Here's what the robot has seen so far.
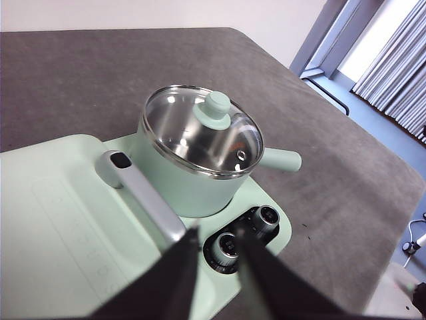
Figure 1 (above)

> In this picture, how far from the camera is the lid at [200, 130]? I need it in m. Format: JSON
{"answer_m": 0.354}
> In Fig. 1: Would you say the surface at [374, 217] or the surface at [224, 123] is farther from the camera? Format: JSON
{"answer": "surface at [374, 217]"}
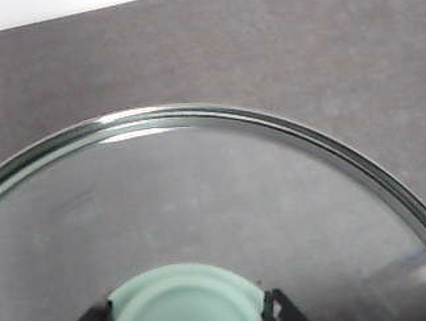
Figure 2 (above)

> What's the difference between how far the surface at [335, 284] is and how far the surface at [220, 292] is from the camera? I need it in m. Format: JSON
{"answer_m": 0.312}
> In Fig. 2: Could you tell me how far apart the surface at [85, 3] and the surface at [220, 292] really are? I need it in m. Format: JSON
{"answer_m": 0.476}
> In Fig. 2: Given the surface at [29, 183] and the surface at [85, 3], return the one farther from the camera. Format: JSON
{"answer": "surface at [85, 3]"}
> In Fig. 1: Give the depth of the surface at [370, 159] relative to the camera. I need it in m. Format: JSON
{"answer_m": 0.790}
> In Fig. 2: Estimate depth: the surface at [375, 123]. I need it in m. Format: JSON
{"answer_m": 0.515}
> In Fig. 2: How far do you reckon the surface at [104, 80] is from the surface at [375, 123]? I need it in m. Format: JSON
{"answer_m": 0.234}
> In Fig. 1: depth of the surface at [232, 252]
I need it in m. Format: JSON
{"answer_m": 0.349}
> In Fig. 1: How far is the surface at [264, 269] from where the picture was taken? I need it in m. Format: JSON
{"answer_m": 0.083}
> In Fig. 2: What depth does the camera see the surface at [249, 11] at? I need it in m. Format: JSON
{"answer_m": 0.571}
